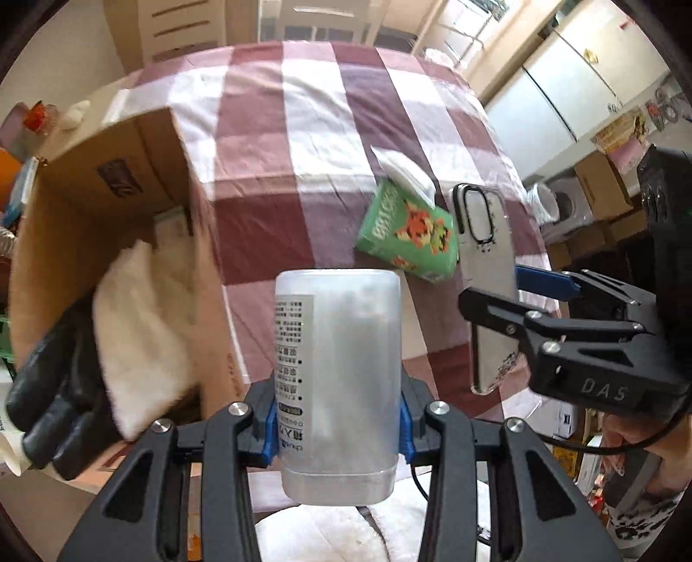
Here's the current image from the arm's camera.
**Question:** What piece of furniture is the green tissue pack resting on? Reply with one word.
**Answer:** Table

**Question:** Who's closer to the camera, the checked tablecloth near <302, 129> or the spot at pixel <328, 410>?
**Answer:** spot at pixel <328, 410>

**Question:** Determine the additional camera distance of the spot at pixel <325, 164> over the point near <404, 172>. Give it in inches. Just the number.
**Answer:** 3.0

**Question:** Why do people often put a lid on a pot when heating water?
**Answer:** A lid keeps the heat in, so the water boils faster.

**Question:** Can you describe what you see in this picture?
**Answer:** My gripper is around a translucent bottle over a table with a checked cloth, with an open box holding black and cream items on the left, a green tissue pack in the middle, and another gripper holding a clear phone case on the right.

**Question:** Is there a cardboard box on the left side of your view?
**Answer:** Yes, an open cardboard box is on the left.

